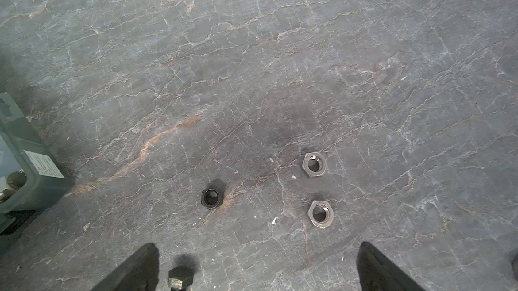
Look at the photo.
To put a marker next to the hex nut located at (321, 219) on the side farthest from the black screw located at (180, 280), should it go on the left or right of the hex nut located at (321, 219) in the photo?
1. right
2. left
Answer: 1.
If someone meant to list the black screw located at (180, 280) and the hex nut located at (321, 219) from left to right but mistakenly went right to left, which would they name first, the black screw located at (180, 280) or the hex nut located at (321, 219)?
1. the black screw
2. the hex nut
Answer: 2.
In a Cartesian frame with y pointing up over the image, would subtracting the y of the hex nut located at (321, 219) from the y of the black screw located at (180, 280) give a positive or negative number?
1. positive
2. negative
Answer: 2.
